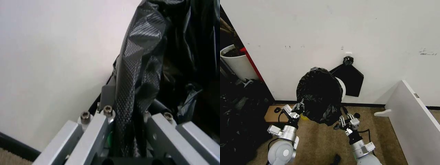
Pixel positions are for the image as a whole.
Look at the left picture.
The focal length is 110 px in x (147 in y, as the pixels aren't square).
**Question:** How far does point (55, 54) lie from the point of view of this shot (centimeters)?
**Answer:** 37.5

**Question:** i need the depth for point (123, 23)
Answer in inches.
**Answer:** 15.3

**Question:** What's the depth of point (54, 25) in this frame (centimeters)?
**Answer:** 34.6

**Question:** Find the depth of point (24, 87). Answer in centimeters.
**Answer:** 38.8

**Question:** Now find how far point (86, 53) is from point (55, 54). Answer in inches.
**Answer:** 4.1

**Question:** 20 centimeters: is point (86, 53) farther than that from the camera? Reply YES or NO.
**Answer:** YES

